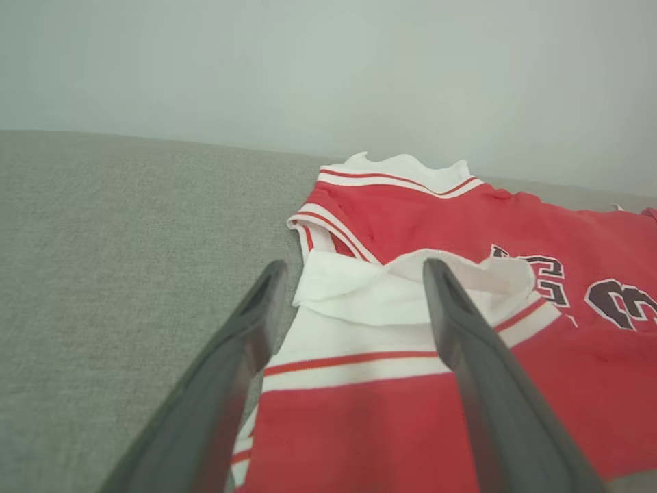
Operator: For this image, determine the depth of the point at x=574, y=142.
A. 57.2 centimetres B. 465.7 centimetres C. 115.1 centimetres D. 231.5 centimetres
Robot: A
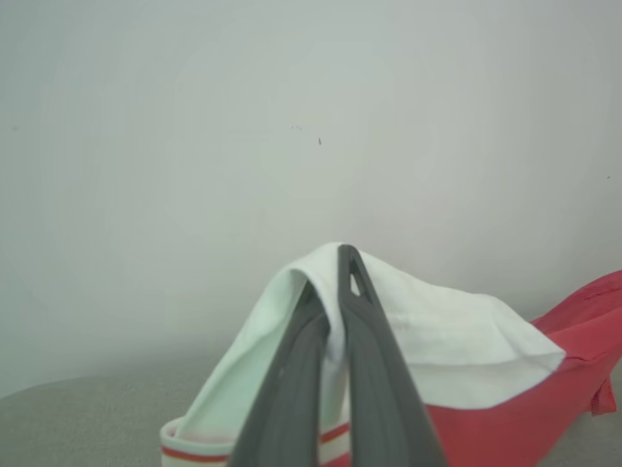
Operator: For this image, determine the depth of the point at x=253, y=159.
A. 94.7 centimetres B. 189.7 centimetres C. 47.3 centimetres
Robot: C
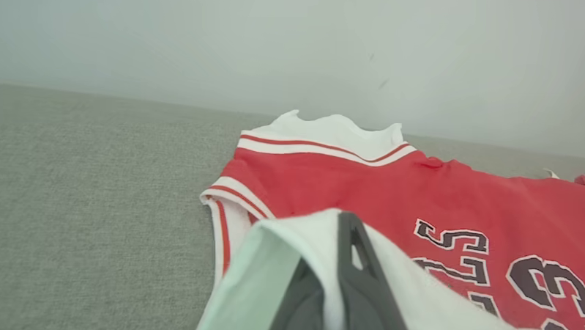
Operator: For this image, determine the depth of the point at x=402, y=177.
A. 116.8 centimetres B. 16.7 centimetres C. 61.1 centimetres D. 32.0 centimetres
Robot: D
